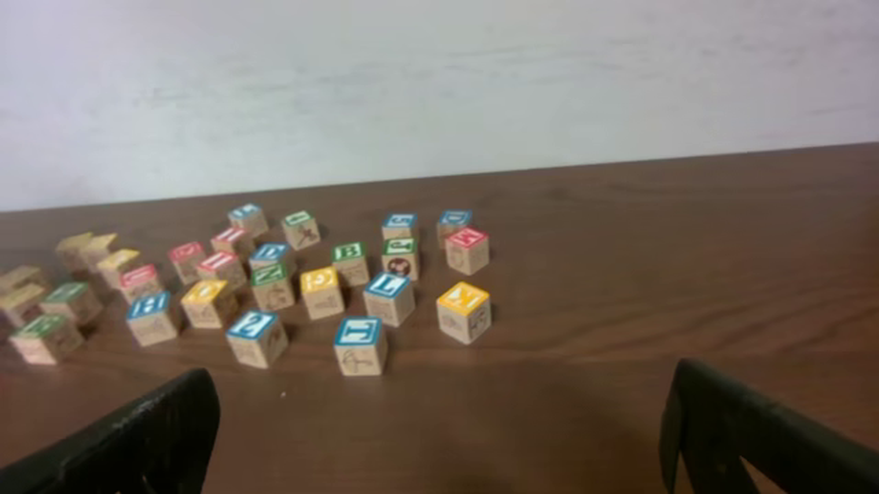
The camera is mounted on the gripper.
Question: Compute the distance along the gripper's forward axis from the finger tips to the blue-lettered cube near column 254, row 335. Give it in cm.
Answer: about 19.6 centimetres

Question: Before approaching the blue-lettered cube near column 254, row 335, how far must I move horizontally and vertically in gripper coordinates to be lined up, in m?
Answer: left 0.134 metres, down 0.125 metres

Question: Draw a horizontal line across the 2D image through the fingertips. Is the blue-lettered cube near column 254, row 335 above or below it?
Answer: above

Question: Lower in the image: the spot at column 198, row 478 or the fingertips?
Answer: the spot at column 198, row 478

